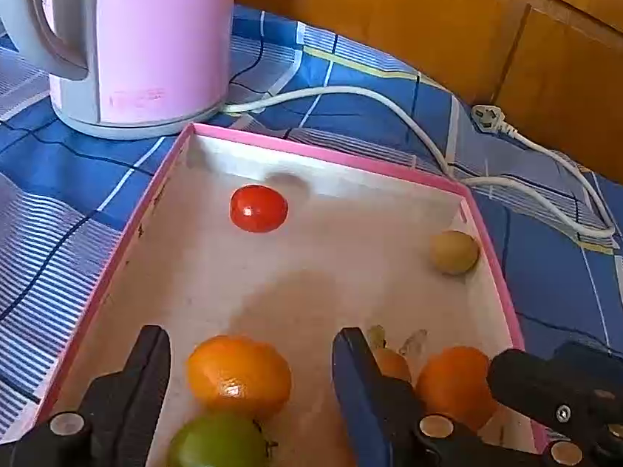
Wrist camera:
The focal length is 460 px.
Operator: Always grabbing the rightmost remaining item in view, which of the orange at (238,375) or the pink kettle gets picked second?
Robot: The pink kettle
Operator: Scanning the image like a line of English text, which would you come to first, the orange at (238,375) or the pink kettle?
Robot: The pink kettle
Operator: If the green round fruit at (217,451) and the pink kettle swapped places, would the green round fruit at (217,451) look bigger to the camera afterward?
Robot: No
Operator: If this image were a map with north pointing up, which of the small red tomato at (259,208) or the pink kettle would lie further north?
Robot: The pink kettle
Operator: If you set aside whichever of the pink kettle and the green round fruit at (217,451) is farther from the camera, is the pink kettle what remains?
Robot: No
